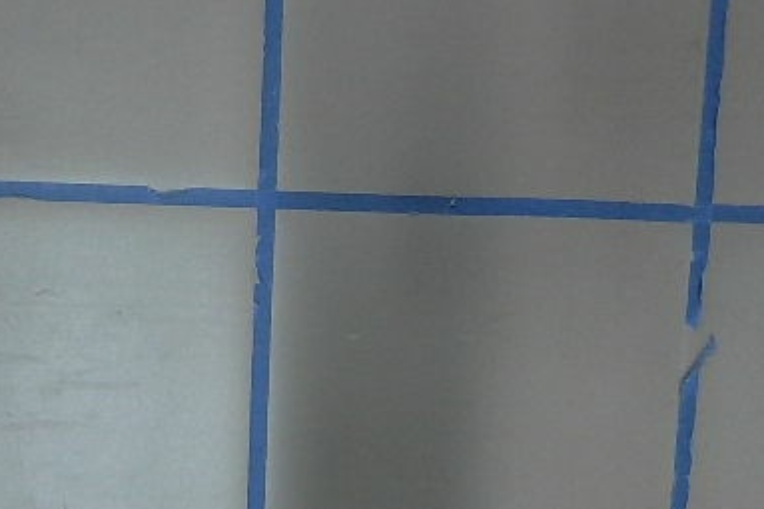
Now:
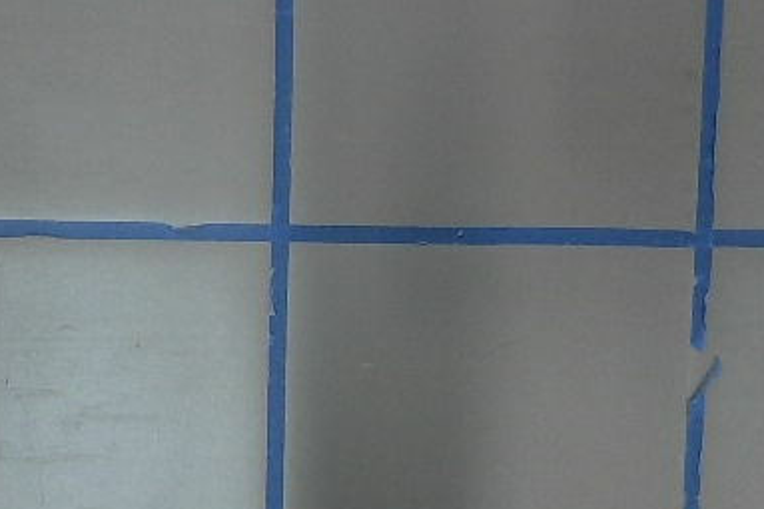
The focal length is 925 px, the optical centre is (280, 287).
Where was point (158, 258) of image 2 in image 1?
[141, 223]
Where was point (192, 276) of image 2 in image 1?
[176, 242]
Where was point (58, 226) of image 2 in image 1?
[39, 188]
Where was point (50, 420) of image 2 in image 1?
[29, 386]
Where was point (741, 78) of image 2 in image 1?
[748, 47]
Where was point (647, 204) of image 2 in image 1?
[646, 176]
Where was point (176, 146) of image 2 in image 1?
[161, 107]
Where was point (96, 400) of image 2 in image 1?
[76, 367]
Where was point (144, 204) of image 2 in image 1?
[127, 167]
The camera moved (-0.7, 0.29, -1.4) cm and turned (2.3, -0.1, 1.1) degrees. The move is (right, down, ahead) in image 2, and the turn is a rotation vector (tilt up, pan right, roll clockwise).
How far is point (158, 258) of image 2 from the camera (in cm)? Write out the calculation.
Same point in image 1: (141, 223)
Lens distortion: small
Corrected for the turn = (141, 223) rotated by (-2.3, 0.1, -1.1) degrees = (142, 263)
Shift in x = 142 - 158 = -16 px
Pixels from centre = 142 - 280 = -138 px
Depth = (focal length · move right - pixels from centre · move ahead) / shift = (925 · (-0.7) - (-138) · (-1.4)) / (-16) = (-647.5 - 193.2) / (-16) = -840.7 / (-16) = 52.5 cm
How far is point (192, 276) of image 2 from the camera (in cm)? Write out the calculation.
Same point in image 1: (176, 242)
Lens distortion: small
Corrected for the turn = (176, 242) rotated by (-2.3, 0.1, -1.1) degrees = (177, 281)
Shift in x = 177 - 192 = -15 px
Pixels from centre = 177 - 280 = -103 px
Depth = (focal length · move right - pixels from centre · move ahead) / shift = (925 · (-0.7) - (-103) · (-1.4)) / (-15) = (-647.5 - 144.2) / (-15) = -791.7 / (-15) = 52.8 cm
